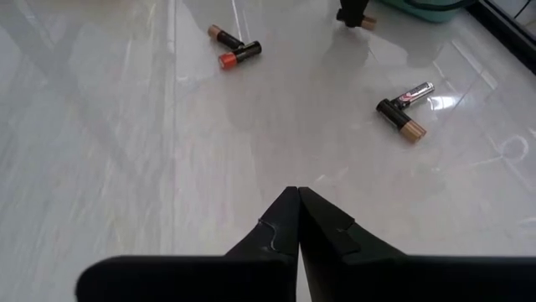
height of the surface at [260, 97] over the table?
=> 0 mm
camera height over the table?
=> 197 mm
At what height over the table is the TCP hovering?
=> 96 mm
